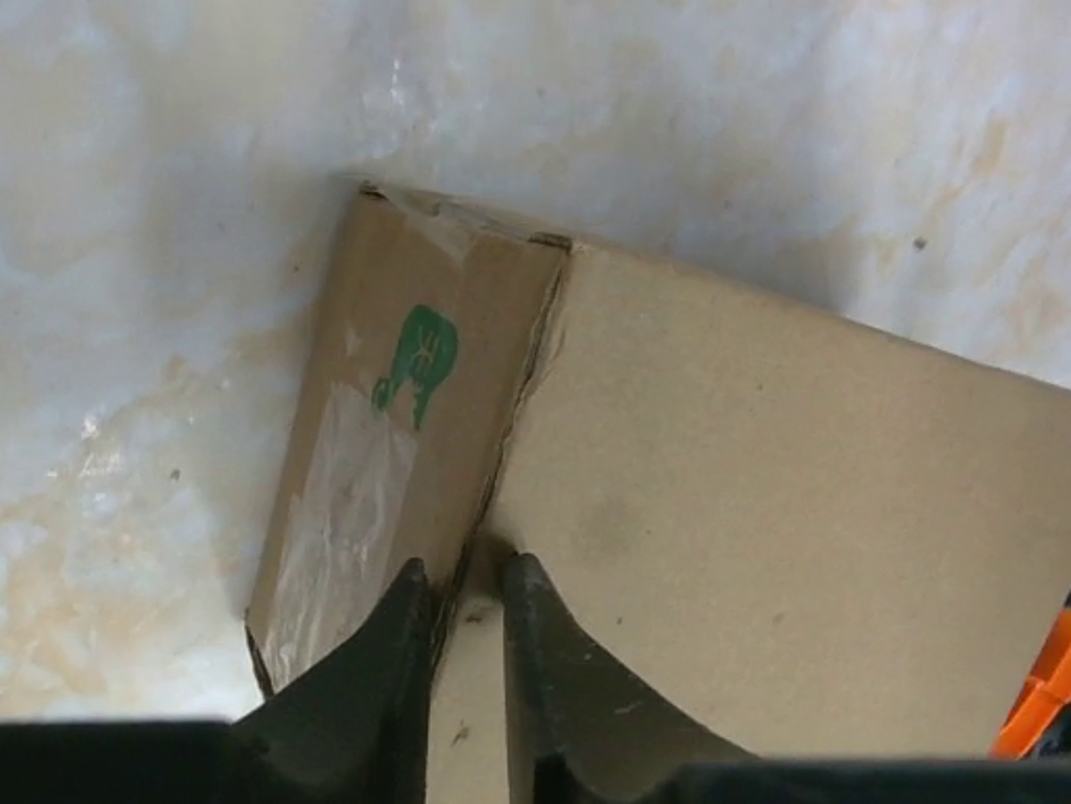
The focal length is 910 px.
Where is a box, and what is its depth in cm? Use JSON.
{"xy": [804, 500], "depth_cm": 16.9}
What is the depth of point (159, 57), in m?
0.183
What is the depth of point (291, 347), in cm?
21.8
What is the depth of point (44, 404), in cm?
19.7
